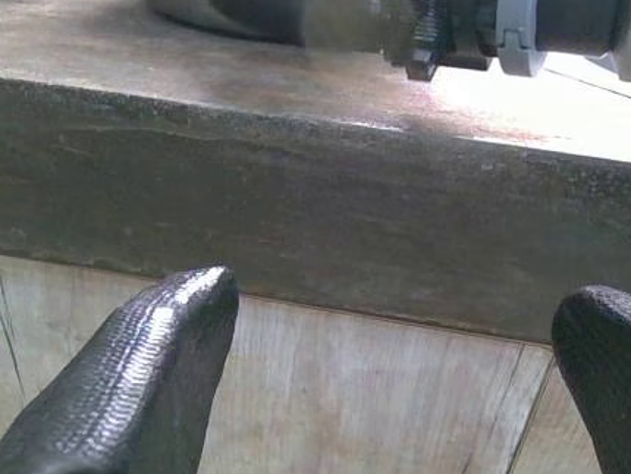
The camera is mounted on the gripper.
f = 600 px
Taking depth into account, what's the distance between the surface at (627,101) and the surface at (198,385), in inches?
8.8 in.
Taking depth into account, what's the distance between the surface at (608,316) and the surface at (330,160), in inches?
5.1 in.
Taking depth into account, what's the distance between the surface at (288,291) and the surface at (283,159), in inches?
2.2 in.
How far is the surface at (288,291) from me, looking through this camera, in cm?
23.4 cm.
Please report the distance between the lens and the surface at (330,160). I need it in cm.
20.2 cm.
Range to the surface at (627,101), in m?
0.238 m.
